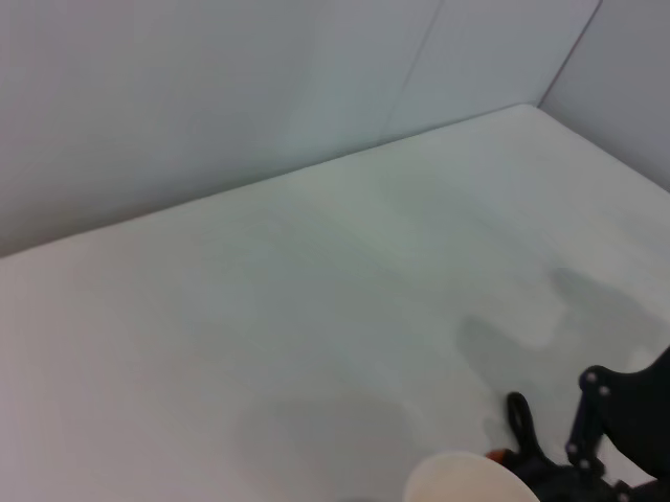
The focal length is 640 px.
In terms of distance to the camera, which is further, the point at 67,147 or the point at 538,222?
the point at 538,222

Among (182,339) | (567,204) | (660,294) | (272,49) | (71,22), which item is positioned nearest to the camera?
(71,22)

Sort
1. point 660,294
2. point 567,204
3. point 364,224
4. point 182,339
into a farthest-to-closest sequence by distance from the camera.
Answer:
point 567,204
point 660,294
point 364,224
point 182,339

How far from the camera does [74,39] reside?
1.146ft

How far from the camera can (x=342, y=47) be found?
515 millimetres

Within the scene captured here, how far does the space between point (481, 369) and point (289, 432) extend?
163mm

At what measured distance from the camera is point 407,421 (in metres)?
0.40

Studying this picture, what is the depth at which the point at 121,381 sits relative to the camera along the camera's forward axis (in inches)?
13.89

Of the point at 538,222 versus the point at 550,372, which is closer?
the point at 550,372

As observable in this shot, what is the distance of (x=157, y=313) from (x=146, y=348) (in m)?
0.03

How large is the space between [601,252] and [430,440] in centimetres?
35.3

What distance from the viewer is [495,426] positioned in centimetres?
42.1

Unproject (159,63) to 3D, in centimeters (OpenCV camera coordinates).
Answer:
(-10.5, -11.9, 39.9)

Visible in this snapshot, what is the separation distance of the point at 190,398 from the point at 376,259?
20.9 cm

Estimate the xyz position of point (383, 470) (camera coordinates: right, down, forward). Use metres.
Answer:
(0.032, 0.124, 0.367)

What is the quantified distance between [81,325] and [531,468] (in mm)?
277

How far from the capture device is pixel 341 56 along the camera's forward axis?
522 millimetres

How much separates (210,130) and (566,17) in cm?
52.7

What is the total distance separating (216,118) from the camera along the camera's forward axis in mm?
468

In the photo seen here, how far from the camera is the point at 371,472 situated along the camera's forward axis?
14.27 inches

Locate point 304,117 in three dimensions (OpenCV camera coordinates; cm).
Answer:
(-2.0, -11.7, 54.3)

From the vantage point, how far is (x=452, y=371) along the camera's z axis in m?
0.45

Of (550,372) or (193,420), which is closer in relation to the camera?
(193,420)
